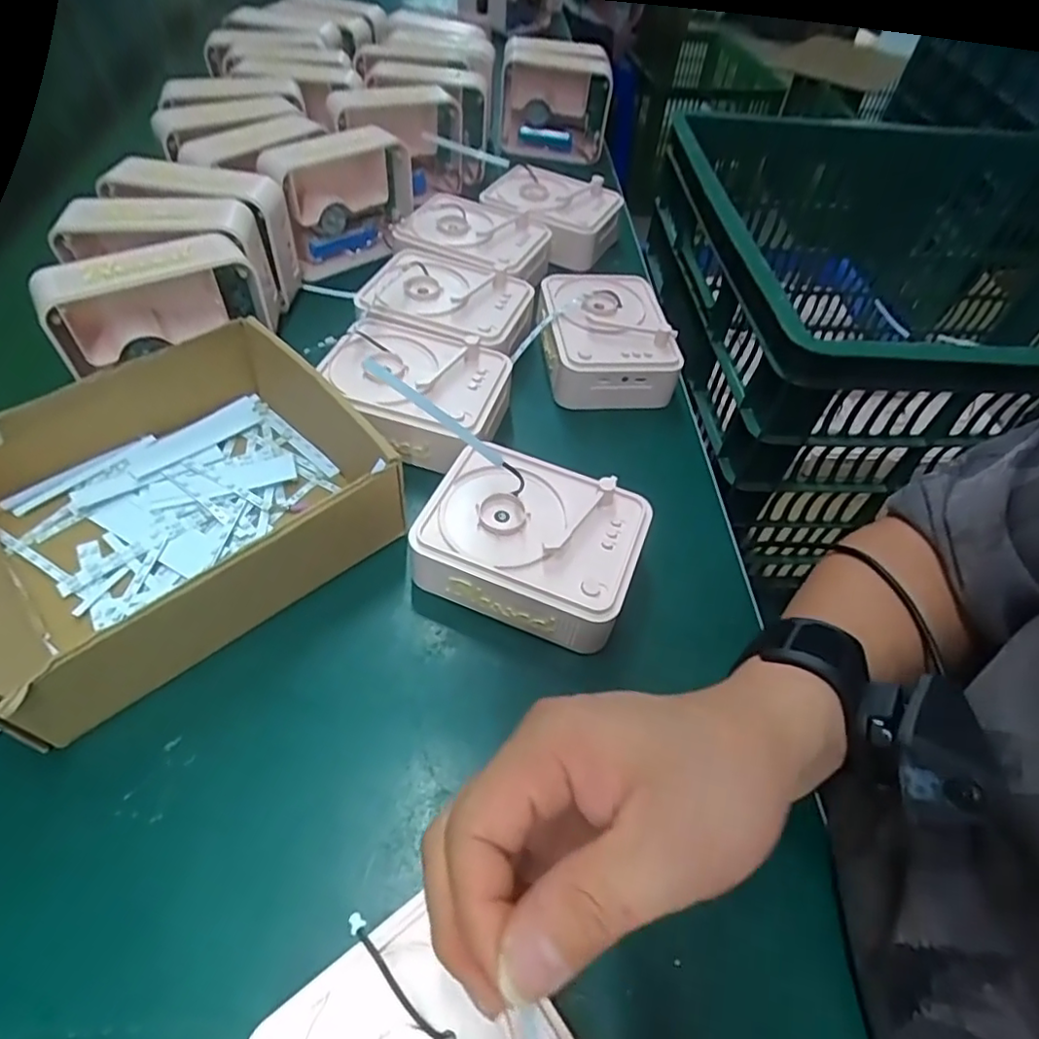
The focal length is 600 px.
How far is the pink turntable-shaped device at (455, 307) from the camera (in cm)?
50.3
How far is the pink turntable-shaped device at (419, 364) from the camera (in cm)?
43.6
